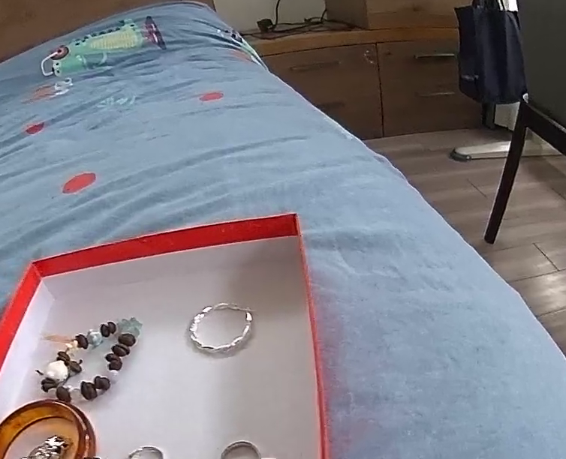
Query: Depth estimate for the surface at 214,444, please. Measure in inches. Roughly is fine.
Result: The surface at 214,444 sits about 9 inches away.
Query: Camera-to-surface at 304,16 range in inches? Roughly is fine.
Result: Its depth is about 72 inches.
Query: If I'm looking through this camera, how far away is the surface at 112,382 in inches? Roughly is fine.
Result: Roughly 10 inches from the viewpoint.
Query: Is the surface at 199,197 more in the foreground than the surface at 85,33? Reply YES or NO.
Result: YES
